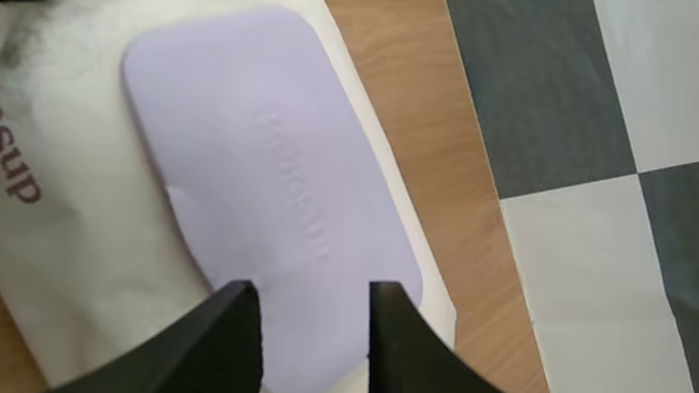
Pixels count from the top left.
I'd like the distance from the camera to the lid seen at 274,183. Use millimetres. 164 mm
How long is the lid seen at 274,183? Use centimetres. 11 cm
